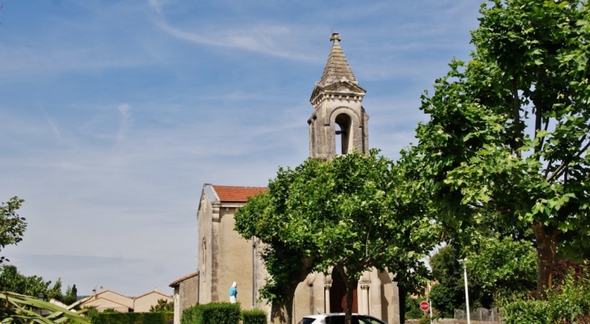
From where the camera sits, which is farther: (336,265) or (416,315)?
(416,315)

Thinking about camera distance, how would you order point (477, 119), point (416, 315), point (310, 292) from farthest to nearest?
1. point (416, 315)
2. point (310, 292)
3. point (477, 119)

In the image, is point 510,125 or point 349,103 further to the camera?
point 349,103

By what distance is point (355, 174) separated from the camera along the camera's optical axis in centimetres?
2561

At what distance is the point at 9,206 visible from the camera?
59.4 ft

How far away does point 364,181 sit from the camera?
2552cm

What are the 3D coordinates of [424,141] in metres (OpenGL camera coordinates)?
(2.78, 0.43, -12.91)

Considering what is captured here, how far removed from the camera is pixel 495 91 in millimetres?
12828

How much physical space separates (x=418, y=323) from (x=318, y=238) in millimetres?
21811

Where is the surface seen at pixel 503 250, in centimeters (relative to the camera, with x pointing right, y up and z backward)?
(1246, -530, -3597)

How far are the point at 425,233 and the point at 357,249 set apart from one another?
9.63m

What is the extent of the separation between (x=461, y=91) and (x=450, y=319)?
104 ft

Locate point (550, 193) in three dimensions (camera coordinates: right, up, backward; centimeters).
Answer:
(479, -59, -1130)

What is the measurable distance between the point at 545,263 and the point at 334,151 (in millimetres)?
22107

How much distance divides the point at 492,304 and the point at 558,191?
37.7 m

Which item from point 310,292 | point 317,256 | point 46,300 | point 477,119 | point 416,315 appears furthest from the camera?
point 416,315

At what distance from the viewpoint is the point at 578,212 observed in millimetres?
11375

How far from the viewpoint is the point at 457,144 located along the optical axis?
40.5 ft

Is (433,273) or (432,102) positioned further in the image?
(433,273)

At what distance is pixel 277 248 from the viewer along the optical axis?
2945 cm

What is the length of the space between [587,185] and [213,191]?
99.0ft

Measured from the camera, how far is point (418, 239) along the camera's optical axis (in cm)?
1617

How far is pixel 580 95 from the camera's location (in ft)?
36.6
